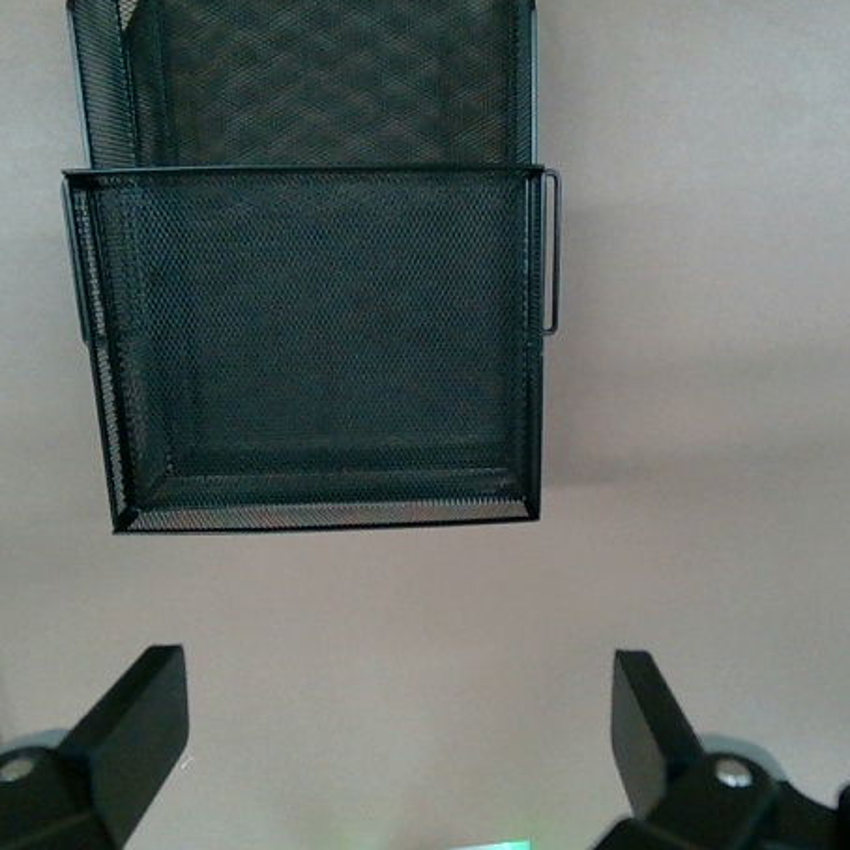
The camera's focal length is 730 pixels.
Operator: What's the hand-relative offset to the basket at (309, 212) in cm?
Robot: Left by 7.5 cm, then up by 14.4 cm, then forward by 30.1 cm.
